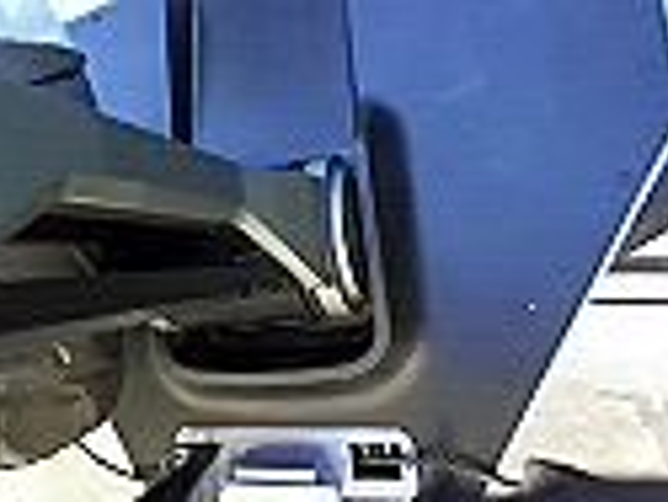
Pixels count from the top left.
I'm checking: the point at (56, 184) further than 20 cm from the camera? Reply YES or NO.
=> NO
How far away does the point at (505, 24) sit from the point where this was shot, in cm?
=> 39 cm
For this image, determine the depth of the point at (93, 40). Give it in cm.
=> 51 cm
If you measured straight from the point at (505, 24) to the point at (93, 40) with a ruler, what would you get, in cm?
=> 42 cm
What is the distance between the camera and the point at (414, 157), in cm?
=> 40 cm
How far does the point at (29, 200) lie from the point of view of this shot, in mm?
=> 134 mm
